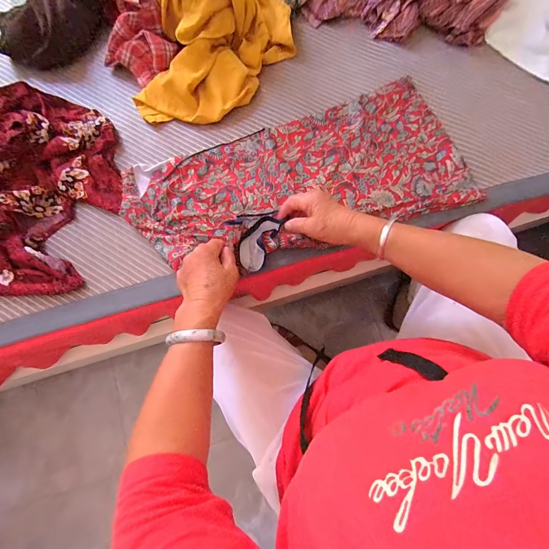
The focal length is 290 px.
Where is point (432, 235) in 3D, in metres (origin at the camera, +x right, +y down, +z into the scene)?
(0.184, -0.046, 0.335)

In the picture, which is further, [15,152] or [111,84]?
[111,84]

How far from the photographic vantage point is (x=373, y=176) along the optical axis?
50.5 cm

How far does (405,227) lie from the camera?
1.167ft

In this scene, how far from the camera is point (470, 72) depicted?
1.889 ft

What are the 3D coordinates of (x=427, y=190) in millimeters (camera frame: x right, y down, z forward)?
(263, -144, 495)

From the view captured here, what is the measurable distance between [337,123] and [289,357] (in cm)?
43.4

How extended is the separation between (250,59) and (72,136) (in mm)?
354

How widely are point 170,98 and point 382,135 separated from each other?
39.0 cm

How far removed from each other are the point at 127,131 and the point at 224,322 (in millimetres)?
396

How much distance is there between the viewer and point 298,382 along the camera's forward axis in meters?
0.48

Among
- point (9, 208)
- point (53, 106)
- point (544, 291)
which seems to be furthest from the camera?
point (53, 106)

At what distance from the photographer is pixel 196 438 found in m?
0.30

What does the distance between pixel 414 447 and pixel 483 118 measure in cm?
68.4

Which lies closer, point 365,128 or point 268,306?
point 365,128

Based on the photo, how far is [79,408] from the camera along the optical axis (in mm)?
807

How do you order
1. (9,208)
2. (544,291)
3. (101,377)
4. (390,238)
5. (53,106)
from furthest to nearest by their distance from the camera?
1. (101,377)
2. (53,106)
3. (9,208)
4. (390,238)
5. (544,291)

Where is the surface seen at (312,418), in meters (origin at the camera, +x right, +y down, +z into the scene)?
(0.049, 0.186, 0.371)

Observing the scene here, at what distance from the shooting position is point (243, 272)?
45.7 cm

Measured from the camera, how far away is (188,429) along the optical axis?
29.9cm

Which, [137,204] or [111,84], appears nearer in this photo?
[137,204]

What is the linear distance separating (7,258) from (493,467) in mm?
637

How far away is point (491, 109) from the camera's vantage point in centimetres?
58.7
